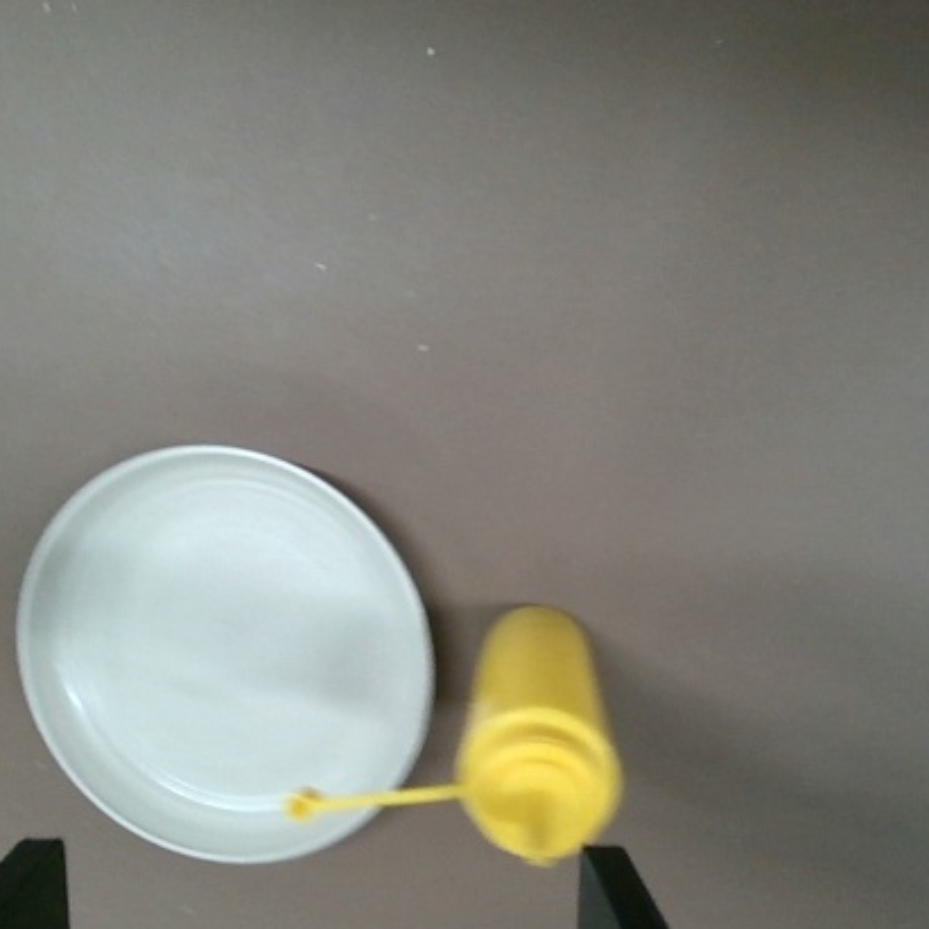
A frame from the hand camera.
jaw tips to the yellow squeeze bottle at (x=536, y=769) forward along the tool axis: 8.9 cm.
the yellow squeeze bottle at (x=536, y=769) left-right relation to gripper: Right.
